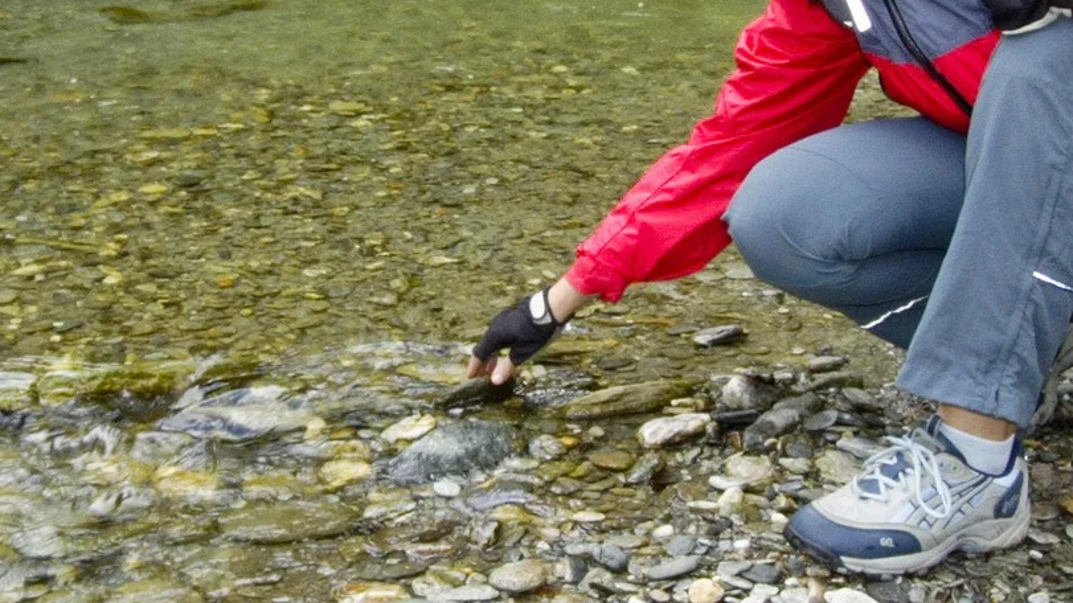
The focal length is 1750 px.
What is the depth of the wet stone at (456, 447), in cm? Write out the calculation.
Opposite edges: (381, 464), (514, 438)
Actual span ≈ 25.2 cm
Span in pixels = sqrt((514 - 381)^2 + (464 - 438)^2) = 136 px
Distance from the camera = focal length * actual span / span in pixels = 1750 * 25.2 / 136 = 324.3 cm
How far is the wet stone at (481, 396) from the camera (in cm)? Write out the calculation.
Opposite edges: (436, 399), (517, 387)
Actual span ≈ 16.4 cm
Span in pixels = sqrt((517 - 436)^2 + (399 - 387)^2) = 82 px
Distance from the camera = focal length * actual span / span in pixels = 1750 * 16.4 / 82 = 350.0 cm
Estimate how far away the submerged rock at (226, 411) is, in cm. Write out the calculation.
Opposite edges: (158, 429), (302, 405)
Actual span ≈ 28.9 cm
Span in pixels = sqrt((302 - 158)^2 + (429 - 405)^2) = 146 px
Distance from the camera = focal length * actual span / span in pixels = 1750 * 28.9 / 146 = 346.4 cm
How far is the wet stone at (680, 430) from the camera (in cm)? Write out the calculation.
Opposite edges: (637, 437), (713, 418)
Actual span ≈ 14.8 cm
Span in pixels = sqrt((713 - 637)^2 + (437 - 418)^2) = 78 px
Distance from the camera = focal length * actual span / span in pixels = 1750 * 14.8 / 78 = 332.1 cm
